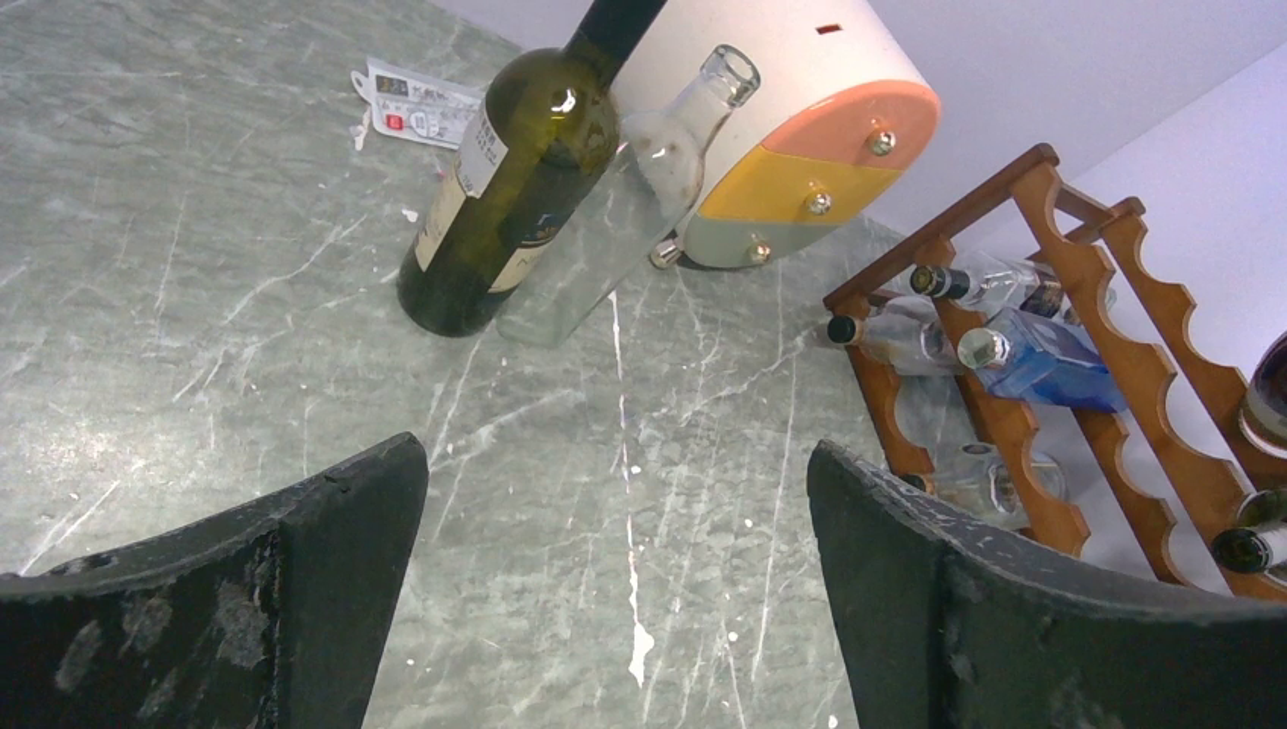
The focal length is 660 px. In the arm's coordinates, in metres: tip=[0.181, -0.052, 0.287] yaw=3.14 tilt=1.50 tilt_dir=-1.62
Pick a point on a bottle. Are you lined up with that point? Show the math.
Bottle: at (538, 145)
Where the gripper would land if lowered vertically: (339, 649)
Error right in the picture ~ 0.001 m
Error up in the picture ~ 0.208 m
Picture right, in the arm's axes = (cos(yaw), sin(yaw)) = (cos(3.14), sin(3.14)) = (-1.000, 0.002)
Picture up, in the arm's axes = (-sin(yaw), cos(yaw)) = (-0.002, -1.000)
Move = error right * picture right + error up * picture up = 0.001 * (-1.000, 0.002) + 0.208 * (-0.002, -1.000) = (-0.001, -0.208) m
Goal = tip + move = (0.181, -0.052) + (-0.001, -0.208) = (0.180, -0.260) m
Distance to move = sqrt((-0.001)**2 + (-0.208)**2) = 0.208 m
Lined up (within 0.02 m)? 0.208 >= 0.02, so no
